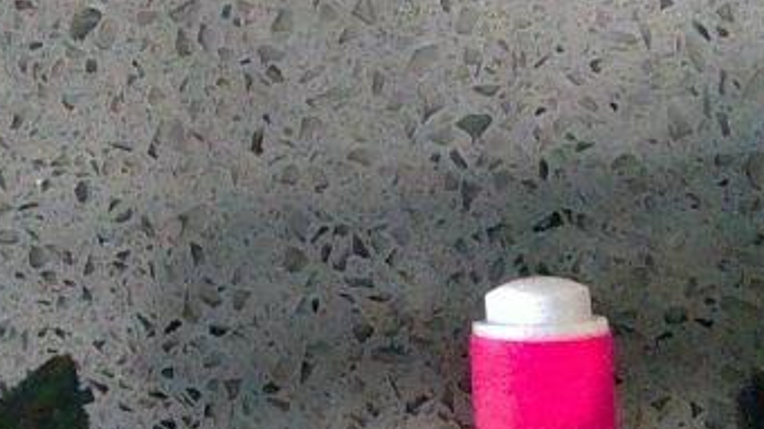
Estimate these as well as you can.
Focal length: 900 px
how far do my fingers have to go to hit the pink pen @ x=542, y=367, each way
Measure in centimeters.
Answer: 1.5 cm right, then 0.5 cm up, then 0.3 cm back
